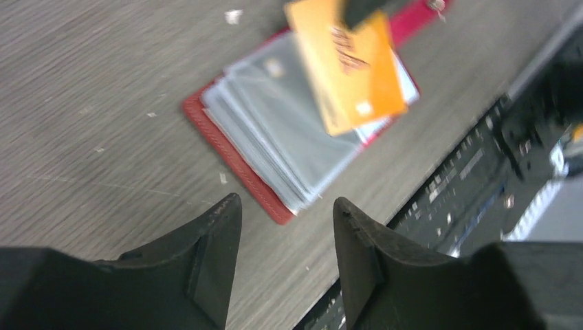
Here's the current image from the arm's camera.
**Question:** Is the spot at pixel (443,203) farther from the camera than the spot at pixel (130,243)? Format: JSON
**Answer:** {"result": true}

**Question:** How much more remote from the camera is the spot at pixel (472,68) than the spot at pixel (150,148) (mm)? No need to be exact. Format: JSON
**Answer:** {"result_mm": 97}

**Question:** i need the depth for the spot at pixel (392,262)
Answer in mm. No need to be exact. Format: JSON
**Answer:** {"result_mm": 65}

